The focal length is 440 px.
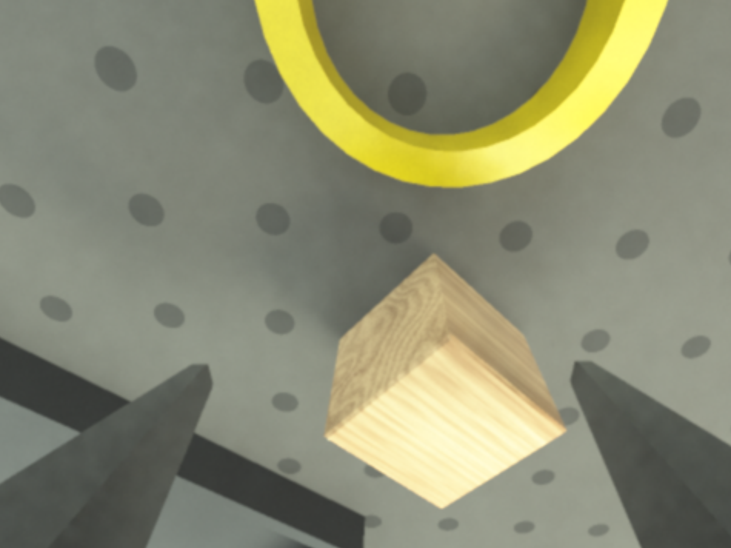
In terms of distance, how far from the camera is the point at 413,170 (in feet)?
0.399

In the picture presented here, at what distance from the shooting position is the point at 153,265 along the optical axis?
16.7 centimetres

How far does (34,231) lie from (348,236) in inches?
4.32

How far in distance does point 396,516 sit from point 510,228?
0.171 meters

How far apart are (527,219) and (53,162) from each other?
158 mm

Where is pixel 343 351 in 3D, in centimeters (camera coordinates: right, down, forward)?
(-0.8, 3.0, 16.5)

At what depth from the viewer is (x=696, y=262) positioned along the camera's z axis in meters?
0.155

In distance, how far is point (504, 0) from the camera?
124mm

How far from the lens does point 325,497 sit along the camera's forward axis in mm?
224

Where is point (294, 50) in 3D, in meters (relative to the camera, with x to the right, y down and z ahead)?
(-0.017, -0.053, 0.111)

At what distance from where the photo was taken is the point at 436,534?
23.7 cm

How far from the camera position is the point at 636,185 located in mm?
144

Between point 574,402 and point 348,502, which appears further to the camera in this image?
point 348,502

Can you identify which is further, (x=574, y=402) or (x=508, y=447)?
(x=574, y=402)

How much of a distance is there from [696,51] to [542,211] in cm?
6.0

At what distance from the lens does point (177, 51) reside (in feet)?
0.442
